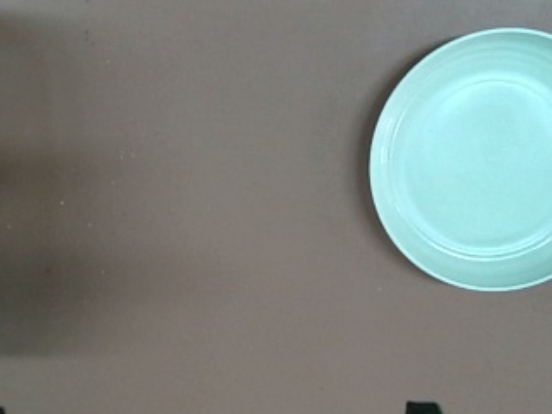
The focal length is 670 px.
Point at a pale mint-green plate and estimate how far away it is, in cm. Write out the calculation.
Pixel: (502, 149)
Edges: (502, 30), (502, 290)
Size in the image = 290 − 30 = 260 px
True size ≈ 19.8 cm
Distance = focal length × true size ÷ size in the image = 670 × 19.8 ÷ 260 = 51.0 cm
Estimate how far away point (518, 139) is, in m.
0.512
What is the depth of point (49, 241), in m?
0.534
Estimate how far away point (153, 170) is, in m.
0.524
